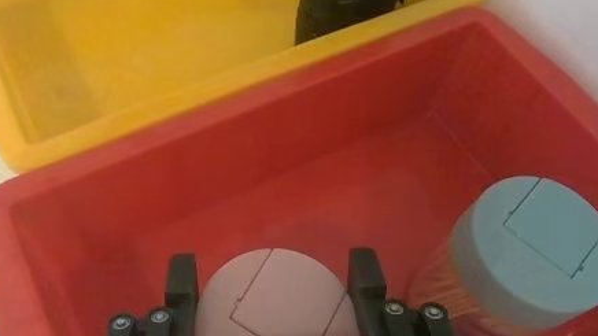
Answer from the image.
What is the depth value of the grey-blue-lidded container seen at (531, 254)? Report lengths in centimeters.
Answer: 17.3
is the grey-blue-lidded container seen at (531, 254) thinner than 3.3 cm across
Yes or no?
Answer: no
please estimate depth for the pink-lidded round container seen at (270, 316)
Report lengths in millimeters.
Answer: 162
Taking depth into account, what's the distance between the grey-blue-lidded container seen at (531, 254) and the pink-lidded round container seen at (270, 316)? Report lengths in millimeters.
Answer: 87
